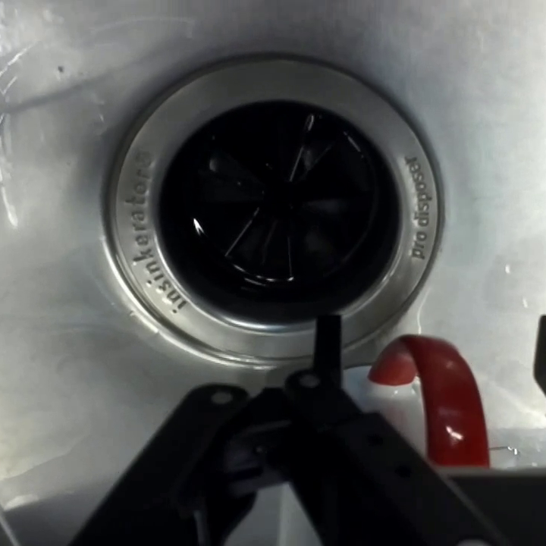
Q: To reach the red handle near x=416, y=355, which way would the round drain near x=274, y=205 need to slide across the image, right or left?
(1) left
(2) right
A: 2
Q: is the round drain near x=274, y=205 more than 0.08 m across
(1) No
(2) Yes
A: 2
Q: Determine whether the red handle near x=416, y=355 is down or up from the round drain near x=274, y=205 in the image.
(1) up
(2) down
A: 2
